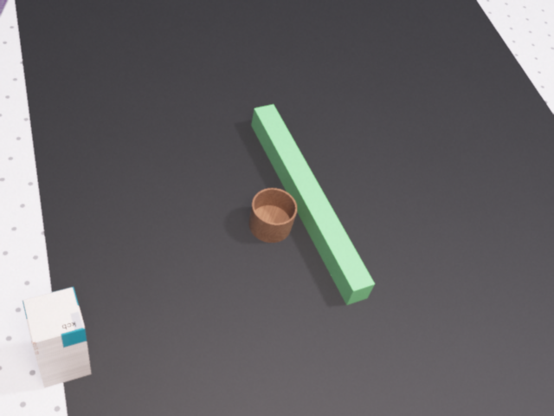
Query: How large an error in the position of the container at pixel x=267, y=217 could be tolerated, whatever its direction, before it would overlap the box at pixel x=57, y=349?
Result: 13.9 centimetres
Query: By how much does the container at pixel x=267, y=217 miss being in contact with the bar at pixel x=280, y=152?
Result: 0.9 centimetres
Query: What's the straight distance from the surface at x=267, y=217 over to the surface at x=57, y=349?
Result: 18.6 centimetres
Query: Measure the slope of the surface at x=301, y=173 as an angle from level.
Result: 0°
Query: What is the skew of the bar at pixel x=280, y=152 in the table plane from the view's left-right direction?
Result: 66°
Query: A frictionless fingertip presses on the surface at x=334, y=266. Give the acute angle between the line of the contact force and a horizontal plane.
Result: 1°
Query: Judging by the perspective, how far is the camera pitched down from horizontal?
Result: 53°
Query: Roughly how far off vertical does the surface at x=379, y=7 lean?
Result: 90°
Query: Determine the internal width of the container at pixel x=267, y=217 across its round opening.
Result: 3.0 centimetres
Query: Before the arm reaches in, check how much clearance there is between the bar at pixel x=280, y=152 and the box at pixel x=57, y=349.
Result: 17.4 centimetres
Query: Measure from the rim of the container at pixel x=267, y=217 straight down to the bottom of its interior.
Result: 1.9 centimetres
